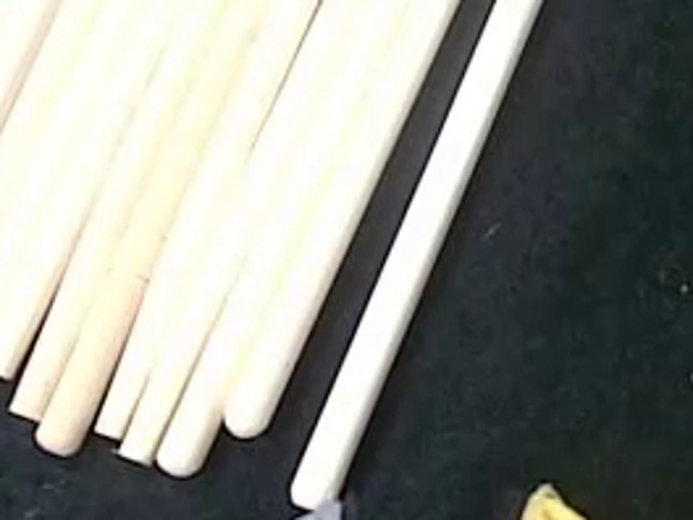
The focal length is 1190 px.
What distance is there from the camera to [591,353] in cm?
14.8

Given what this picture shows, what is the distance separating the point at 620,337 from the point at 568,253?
1.3cm

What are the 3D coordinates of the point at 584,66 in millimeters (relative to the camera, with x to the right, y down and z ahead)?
(31, -25, 159)

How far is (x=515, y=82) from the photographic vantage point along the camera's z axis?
0.16m

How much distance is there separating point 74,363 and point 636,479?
7.3 cm

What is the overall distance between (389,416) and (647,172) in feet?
0.15

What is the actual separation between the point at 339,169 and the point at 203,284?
0.076ft

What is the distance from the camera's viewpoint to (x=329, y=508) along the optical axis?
0.14 m

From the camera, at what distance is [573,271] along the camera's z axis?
0.497 feet

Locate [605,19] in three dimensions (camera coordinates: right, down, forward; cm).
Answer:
(3.4, -3.2, 16.0)

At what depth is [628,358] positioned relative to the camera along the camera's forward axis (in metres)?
0.15

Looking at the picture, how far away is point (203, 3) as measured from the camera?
16.6 centimetres

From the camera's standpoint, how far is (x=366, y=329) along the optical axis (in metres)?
0.15

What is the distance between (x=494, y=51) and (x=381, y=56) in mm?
15

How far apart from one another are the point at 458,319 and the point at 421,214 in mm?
14

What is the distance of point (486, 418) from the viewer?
14.8 centimetres

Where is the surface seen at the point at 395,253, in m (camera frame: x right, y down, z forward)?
(0.006, -0.001, 0.153)

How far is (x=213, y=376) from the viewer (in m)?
0.15
